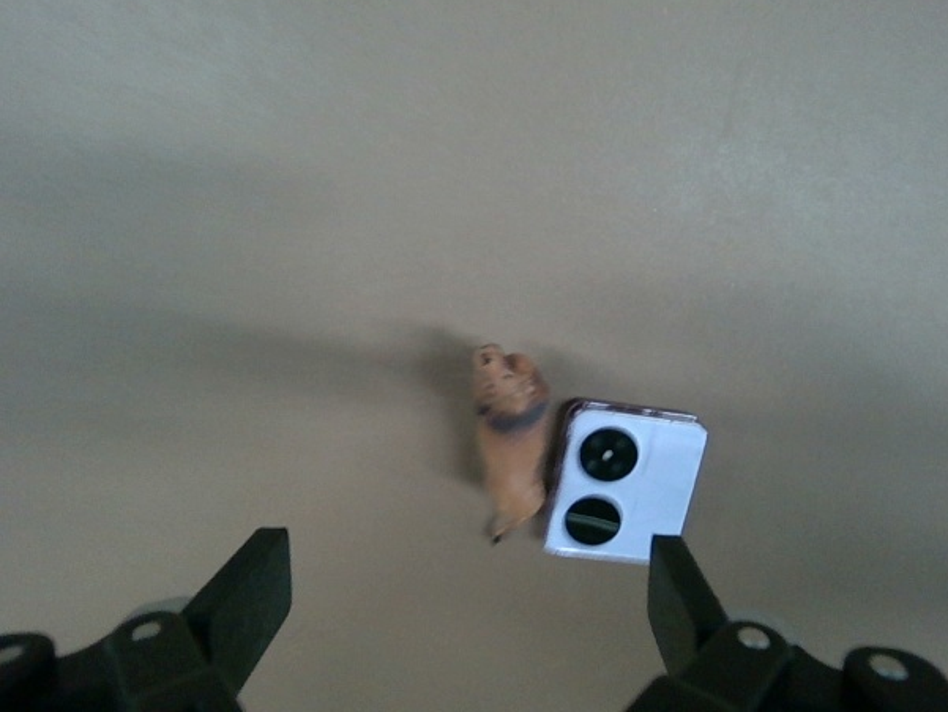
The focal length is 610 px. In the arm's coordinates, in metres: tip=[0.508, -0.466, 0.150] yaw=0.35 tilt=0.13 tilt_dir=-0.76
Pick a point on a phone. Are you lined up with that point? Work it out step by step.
Phone: at (625, 460)
Going straight down, the gripper lands at: (472, 398)
Error right in the picture ≈ 0.078 m
Error up in the picture ≈ -0.029 m
Picture right, in the arm's axes = (cos(yaw), sin(yaw)) = (cos(0.35), sin(0.35)) = (0.939, 0.343)
Picture up, in the arm's axes = (-sin(yaw), cos(yaw)) = (-0.343, 0.939)
Move = error right × picture right + error up × picture up = 0.078 × (0.939, 0.343) + (-0.029) × (-0.343, 0.939) = (0.083, 0.000) m
Target = tip + move = (0.508, -0.466) + (0.083, 0.000) = (0.591, -0.466) m
Length of the move = √(0.083² + 0.000²) = 0.083 m
Lined up (within 0.02 m)? 0.083 ≥ 0.02, so no
